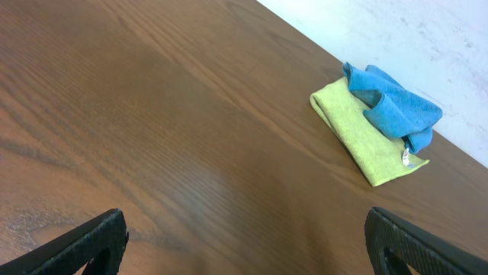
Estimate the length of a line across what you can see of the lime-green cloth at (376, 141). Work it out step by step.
Physical span ≈ 18.5 cm
Endpoints: (332, 83), (401, 175)
Span in pixels = sqrt((401 - 332)^2 + (175 - 83)^2) = 115 px
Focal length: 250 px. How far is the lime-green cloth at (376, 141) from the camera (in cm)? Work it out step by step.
Distance = focal length * physical span / span in pixels = 250 * 18.5 / 115 = 40.2 cm
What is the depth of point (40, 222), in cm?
17.1
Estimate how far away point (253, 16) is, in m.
0.507
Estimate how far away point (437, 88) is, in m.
0.534
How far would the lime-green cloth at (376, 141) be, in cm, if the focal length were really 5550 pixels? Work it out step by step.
Distance = focal length * physical span / span in pixels = 5550 * 18.5 / 115 = 892.8 cm
